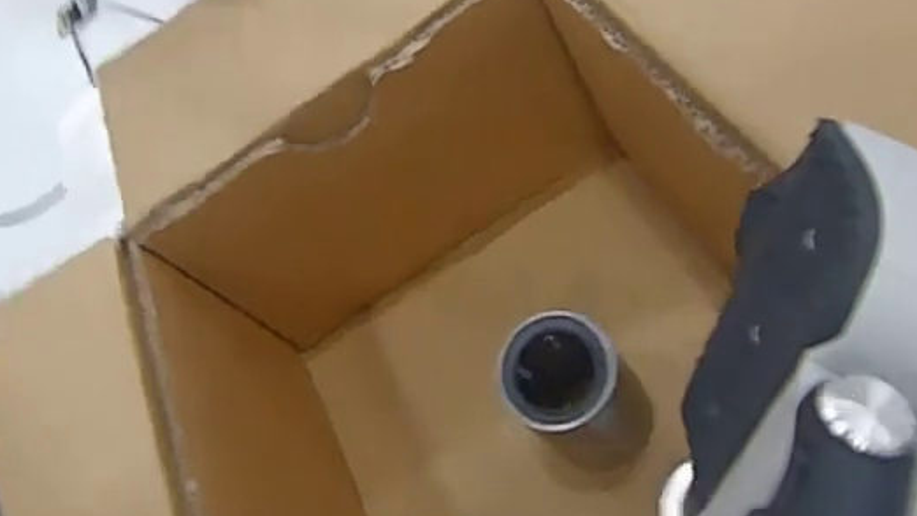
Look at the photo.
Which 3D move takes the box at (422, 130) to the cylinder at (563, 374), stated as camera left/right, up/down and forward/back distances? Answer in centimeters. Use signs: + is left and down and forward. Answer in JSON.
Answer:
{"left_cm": -6.0, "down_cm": 10.8, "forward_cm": -4.3}
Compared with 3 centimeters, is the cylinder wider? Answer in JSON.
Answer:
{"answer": true}
